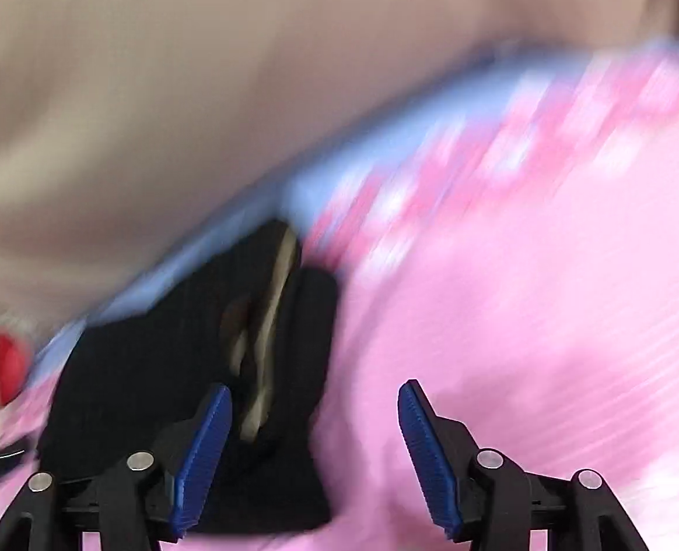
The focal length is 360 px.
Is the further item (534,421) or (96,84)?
(96,84)

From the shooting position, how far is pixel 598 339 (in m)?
0.149

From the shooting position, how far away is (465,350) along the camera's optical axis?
0.184 meters

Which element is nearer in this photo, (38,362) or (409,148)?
(409,148)

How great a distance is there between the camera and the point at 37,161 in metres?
0.232

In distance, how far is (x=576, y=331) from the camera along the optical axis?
15.9 centimetres

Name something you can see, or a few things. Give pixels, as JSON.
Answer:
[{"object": "pants", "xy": [196, 350]}]

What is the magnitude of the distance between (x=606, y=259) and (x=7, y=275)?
0.644m

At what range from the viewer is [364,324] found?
23.0 cm

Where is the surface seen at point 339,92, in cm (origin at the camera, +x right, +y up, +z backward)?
(0.2, 15.8, -28.2)

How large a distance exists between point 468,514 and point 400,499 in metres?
0.095

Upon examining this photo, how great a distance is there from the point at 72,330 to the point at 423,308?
22.83 inches

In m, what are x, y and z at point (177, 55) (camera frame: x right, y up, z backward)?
(-0.117, 0.169, -0.213)

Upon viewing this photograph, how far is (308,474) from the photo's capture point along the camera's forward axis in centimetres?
16.5

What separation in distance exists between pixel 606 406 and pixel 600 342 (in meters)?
0.036

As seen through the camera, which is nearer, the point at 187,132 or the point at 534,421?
the point at 534,421

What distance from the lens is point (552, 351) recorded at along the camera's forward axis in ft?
0.522

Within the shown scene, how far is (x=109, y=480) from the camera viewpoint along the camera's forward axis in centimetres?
5.9
